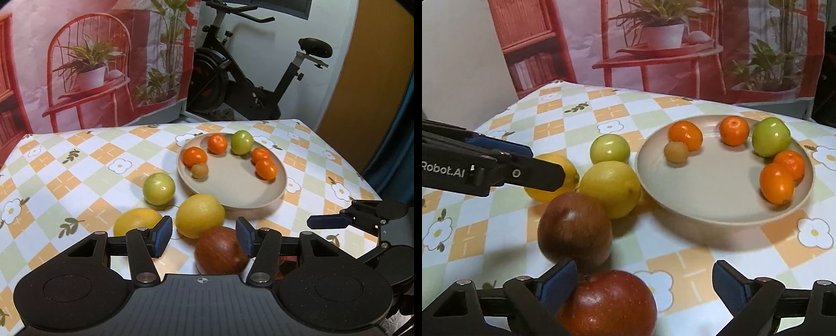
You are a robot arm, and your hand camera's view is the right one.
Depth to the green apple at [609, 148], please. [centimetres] 31.8 centimetres
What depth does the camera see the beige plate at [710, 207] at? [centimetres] 26.0 centimetres
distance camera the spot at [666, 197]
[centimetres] 28.0 centimetres
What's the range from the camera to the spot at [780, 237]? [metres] 0.221 metres
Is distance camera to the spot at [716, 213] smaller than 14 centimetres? no
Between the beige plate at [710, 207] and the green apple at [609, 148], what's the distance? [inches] 5.2 inches
